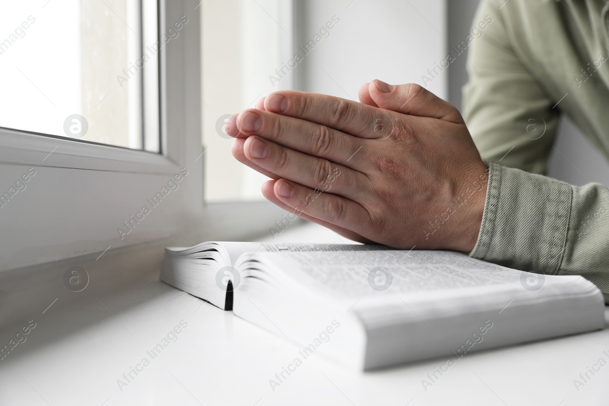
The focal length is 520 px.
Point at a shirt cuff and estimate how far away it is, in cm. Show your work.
Position in the image: (524, 220)
Opposite edges: (522, 170), (525, 270)
Size in pixels = √((525 − 522)² + (270 − 170)²) = 100 px
Actual size ≈ 7.5 cm
Distance = focal length × actual size / size in pixels = 520 × 7.5 / 100 = 39.0 cm
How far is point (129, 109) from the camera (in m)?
0.509
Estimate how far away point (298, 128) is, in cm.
39.4
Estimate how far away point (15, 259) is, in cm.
32.6
